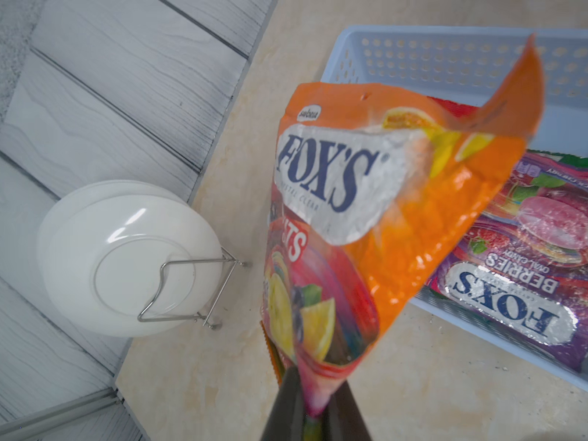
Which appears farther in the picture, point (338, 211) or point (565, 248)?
point (565, 248)

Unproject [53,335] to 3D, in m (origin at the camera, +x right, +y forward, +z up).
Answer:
(-0.409, 0.434, -0.184)

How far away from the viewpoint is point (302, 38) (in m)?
0.438

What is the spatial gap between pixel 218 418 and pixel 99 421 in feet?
0.983

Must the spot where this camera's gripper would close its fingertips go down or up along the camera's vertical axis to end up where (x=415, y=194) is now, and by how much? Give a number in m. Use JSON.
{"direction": "up", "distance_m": 0.061}

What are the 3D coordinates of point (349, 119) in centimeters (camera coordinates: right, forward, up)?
(1.9, 8.4, 3.2)

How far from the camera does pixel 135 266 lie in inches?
12.31

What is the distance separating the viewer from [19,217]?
35.4 cm

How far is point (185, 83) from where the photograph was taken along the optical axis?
434 mm

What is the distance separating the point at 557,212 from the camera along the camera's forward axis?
0.194 meters

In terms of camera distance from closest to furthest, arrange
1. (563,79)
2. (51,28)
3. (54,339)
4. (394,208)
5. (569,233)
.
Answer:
(394,208) → (569,233) → (563,79) → (51,28) → (54,339)

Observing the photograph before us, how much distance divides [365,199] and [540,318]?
0.239 metres

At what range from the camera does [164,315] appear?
0.350 m

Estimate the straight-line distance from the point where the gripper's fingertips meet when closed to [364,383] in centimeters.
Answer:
25.8

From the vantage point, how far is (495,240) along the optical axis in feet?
0.689

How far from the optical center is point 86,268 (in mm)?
292

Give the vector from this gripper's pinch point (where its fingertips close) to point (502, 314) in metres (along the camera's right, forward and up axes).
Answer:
(0.178, 0.111, -0.022)

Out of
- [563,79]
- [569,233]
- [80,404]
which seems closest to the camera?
[569,233]

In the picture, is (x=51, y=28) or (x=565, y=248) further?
(x=51, y=28)

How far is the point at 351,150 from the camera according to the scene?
0.241 ft

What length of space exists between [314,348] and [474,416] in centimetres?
30.0

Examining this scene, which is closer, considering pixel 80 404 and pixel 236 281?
pixel 236 281

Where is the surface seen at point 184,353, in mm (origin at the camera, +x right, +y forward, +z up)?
(-191, 434, -220)

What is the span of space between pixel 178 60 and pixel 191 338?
1.414 ft

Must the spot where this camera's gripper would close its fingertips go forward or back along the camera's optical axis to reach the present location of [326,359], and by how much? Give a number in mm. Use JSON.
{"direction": "back", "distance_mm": 28}

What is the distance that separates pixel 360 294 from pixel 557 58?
0.313 meters

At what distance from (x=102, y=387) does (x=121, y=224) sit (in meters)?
0.455
